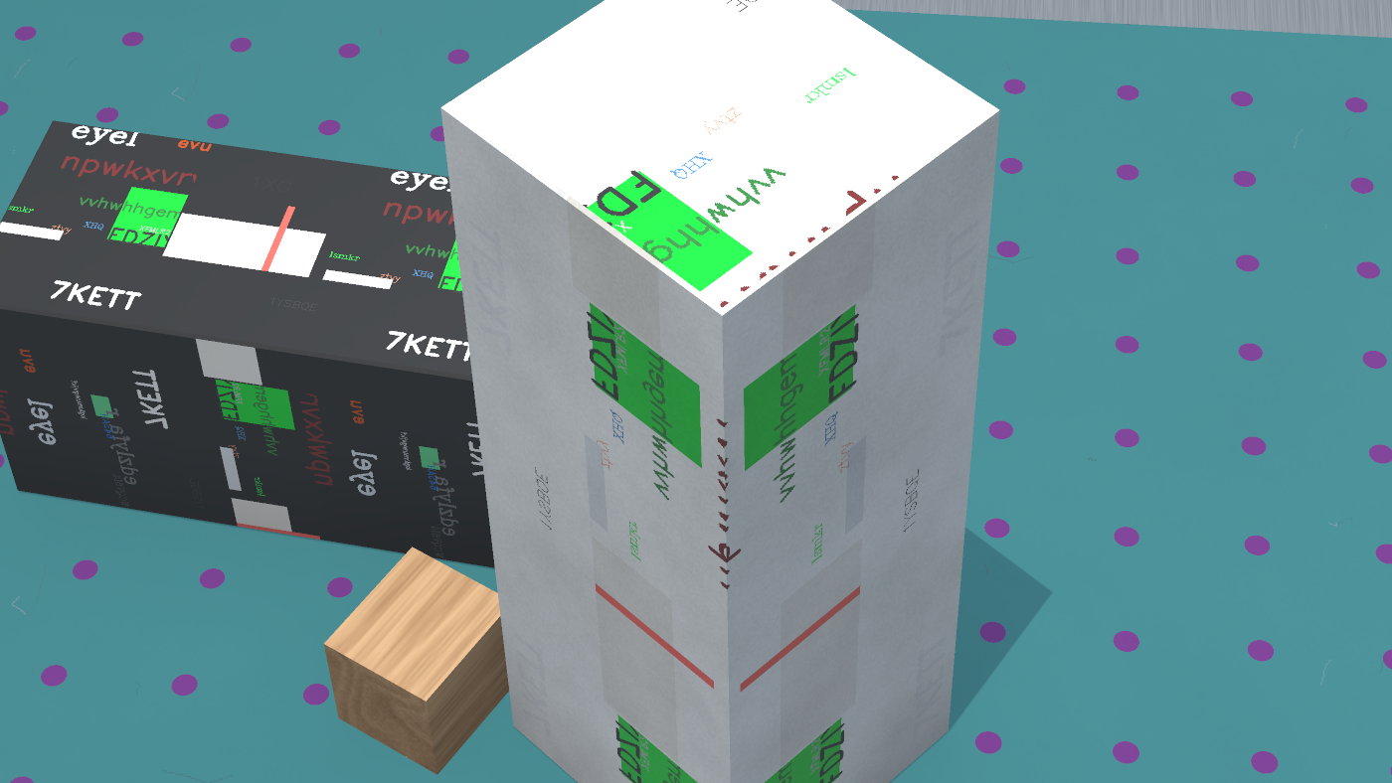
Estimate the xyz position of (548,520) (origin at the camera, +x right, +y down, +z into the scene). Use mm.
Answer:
(-32, 27, 619)

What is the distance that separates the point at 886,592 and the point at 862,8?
4.477ft

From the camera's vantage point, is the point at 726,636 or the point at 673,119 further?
the point at 726,636

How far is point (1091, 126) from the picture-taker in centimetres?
83.8

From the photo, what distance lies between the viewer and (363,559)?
740 mm

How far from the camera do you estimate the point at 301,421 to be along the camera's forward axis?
707 millimetres

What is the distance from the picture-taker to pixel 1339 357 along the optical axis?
0.778 metres

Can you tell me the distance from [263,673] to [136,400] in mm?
74

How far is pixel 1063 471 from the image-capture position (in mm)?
754

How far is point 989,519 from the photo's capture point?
0.744m

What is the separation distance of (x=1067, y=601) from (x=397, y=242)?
18.9 cm

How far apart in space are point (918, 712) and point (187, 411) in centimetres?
19.4

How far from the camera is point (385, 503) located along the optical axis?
2.379ft

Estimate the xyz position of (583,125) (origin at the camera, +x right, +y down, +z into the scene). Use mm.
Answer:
(-21, -50, 543)

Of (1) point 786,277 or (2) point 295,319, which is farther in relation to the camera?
(2) point 295,319

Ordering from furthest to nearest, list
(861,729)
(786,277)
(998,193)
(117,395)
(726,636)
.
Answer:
1. (998,193)
2. (117,395)
3. (861,729)
4. (726,636)
5. (786,277)

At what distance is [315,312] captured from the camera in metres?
0.695
